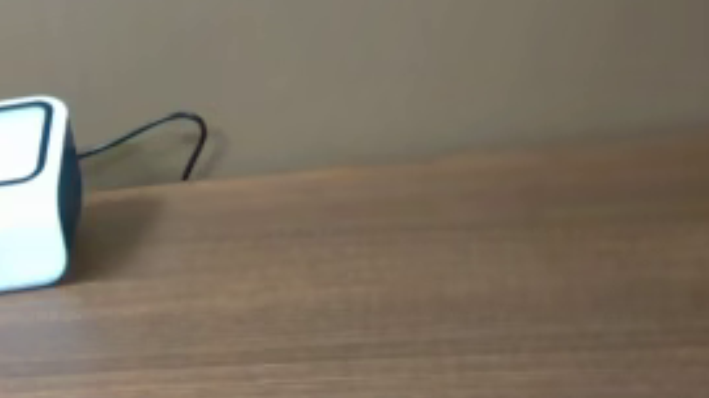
[request] What depth would a depth sensor at the camera report for point (228, 85)?
[reply] ~62.0cm
[request] How far is point (24, 252) from me, looking through this camera?
[reply] ~50.1cm
[request] Please verify whether the lens is less than 90cm from point (438, 325). (Y/N)
[reply] Y
[request] Which is further off, point (694, 312) or point (189, 247)?
[reply] Point (189, 247)
[request] Give the 3D distance separating point (694, 312) and point (228, 85).
[reply] ~34.6cm
[request] please estimate depth for point (294, 299)
[reply] ~47.9cm
[request] What is the distance between the camera and point (37, 362)?
[reply] ~44.3cm
